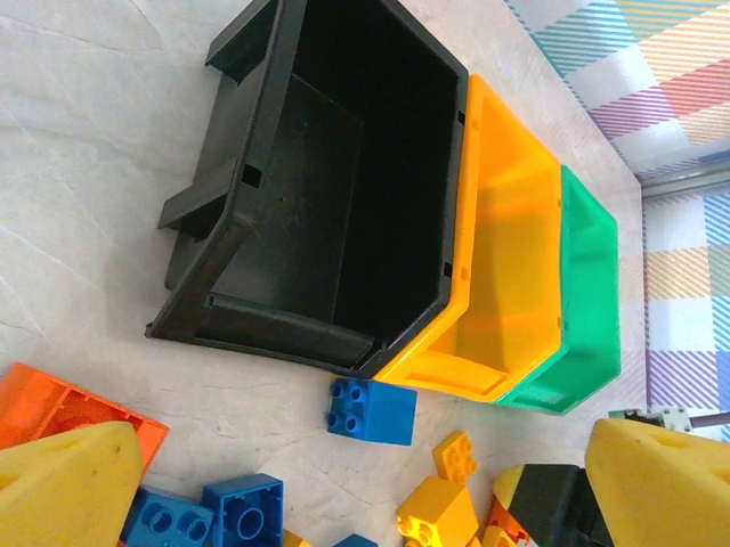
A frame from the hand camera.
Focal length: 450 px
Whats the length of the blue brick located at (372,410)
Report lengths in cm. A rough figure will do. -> 5
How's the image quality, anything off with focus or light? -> Brightly lit, a bit grainy, gripper fingers soft
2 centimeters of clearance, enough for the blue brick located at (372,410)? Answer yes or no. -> no
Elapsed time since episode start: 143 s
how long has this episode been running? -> 143 s
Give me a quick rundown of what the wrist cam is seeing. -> Three open plastic bins, black, yellow-orange and green, sit side by side on a pale surface. Loose toy bricks in blue, orange and yellow are scattered in front of them. Two yellow gripper fingers poke in at the lower corners, and there's a colourful checked pattern at the upper right.
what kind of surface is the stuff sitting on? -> Pale, marble-look surface with faint veins
